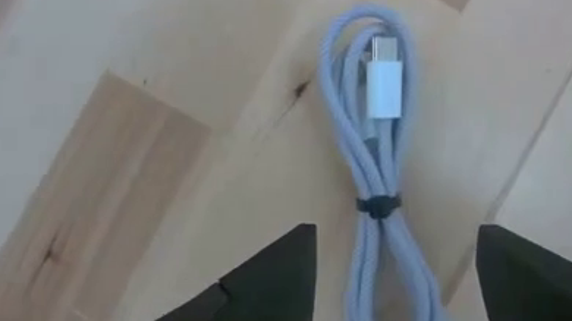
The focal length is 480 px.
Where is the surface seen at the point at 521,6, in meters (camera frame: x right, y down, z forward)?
(0.080, -0.052, 0.151)

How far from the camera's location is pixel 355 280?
0.484ft

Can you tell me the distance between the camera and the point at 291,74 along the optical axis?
15.6 centimetres

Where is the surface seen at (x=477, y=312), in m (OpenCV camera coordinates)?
(0.064, 0.052, 0.152)

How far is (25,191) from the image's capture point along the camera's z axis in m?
0.161

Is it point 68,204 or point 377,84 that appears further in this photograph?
point 68,204

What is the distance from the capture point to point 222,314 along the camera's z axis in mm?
66

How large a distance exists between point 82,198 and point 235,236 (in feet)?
0.162

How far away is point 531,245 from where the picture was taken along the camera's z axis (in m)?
0.087

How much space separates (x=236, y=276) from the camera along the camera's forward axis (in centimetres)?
7.9

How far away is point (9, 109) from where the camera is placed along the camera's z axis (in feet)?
0.530

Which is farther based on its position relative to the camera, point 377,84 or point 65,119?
point 65,119

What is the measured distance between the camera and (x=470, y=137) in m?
0.152

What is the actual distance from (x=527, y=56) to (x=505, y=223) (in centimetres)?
5.7

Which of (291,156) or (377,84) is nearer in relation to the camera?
(377,84)

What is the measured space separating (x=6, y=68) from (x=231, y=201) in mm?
81

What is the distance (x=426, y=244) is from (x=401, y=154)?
33mm
